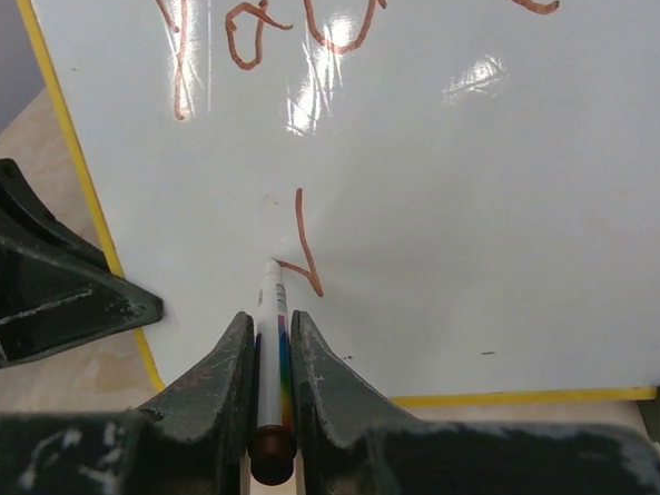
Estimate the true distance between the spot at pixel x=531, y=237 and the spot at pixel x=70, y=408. 0.299 meters
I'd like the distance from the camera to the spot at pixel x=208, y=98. 0.196 meters
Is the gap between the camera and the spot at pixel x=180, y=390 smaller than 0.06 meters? no
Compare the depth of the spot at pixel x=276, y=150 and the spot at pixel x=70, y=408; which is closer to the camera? the spot at pixel x=276, y=150
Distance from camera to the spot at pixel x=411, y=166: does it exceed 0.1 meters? yes
